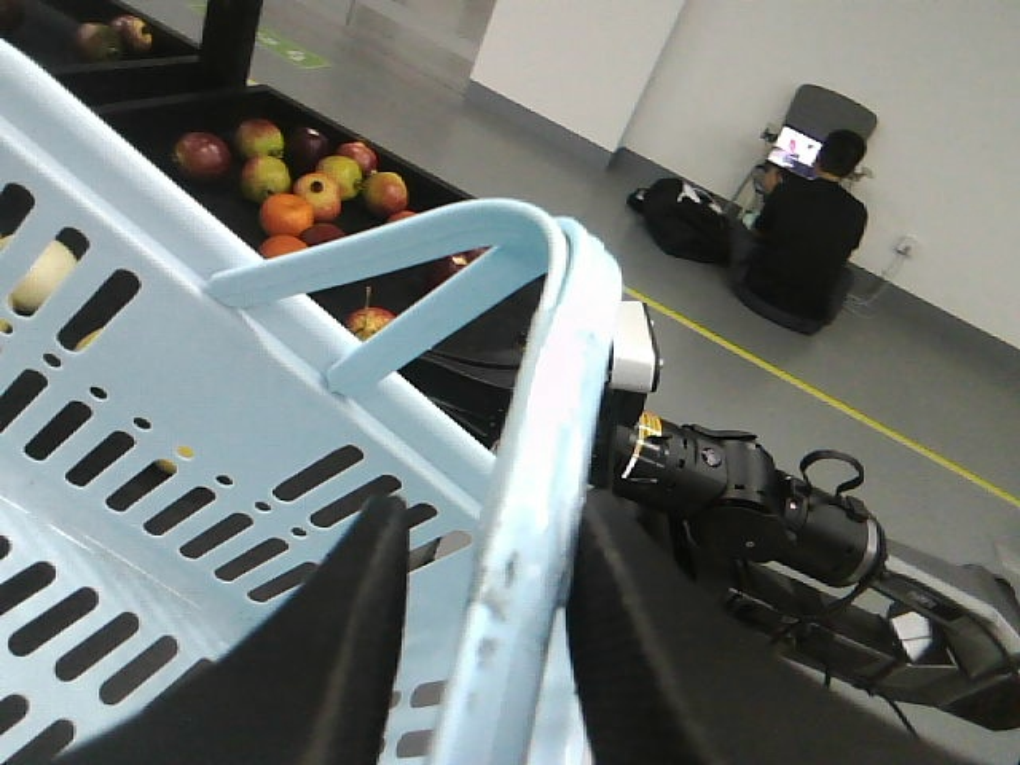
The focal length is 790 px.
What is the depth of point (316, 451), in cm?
25.0
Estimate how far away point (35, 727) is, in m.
0.265
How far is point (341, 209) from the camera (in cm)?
125.5
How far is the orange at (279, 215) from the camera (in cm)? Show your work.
True size ≈ 7.1 cm
Endpoints: (260, 215), (313, 215)
Size in the image = 313 − 260 = 53 px
Depth = focal length × true size ÷ size in the image = 790 × 7.1 ÷ 53 = 105.8 cm
